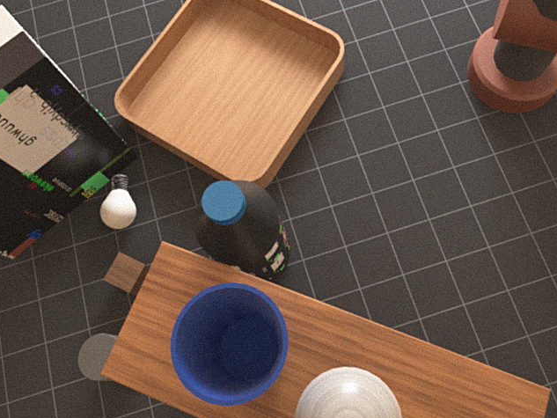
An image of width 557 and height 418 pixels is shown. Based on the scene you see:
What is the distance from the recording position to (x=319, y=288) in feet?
1.785

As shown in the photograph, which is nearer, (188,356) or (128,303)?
(188,356)

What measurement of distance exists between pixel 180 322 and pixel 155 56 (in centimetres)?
38.2

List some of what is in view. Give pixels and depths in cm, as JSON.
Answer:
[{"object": "ball", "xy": [348, 416], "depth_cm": 31.4}, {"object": "block", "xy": [127, 274], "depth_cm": 53.8}, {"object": "bulb", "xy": [118, 204], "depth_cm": 55.6}, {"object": "cup", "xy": [229, 344], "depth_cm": 39.5}]

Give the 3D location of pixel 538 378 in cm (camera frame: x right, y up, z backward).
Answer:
(23.8, -15.5, -49.9)

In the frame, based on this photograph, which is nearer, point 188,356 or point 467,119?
point 188,356

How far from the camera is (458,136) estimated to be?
574 mm

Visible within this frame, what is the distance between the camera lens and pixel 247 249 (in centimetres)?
42.9

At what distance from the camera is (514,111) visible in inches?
22.36

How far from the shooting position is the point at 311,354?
15.38 inches

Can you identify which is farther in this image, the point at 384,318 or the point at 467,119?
the point at 467,119

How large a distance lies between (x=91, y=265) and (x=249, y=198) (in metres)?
0.238

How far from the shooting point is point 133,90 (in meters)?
0.612

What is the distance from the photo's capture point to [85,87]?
639 millimetres

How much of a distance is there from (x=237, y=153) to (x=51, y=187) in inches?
7.36

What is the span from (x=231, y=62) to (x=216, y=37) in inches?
1.54

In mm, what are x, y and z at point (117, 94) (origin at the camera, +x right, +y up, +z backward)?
(-173, 123, -592)

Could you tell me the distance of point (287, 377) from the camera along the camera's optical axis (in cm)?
38.8
